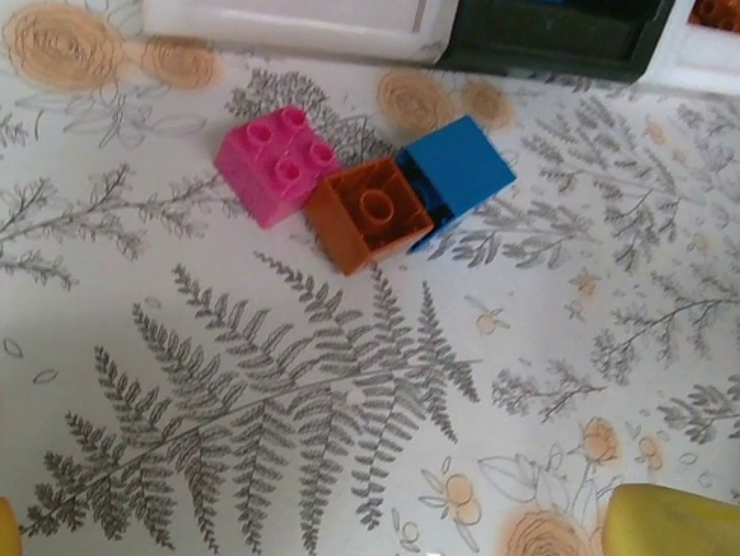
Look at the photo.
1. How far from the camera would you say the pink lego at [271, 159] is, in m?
I'd say 0.200 metres.
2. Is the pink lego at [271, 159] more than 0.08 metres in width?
no
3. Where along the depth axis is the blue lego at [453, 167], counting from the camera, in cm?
Maybe 21.4 centimetres.
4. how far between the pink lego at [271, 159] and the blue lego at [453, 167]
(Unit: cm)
roughly 6.7 centimetres
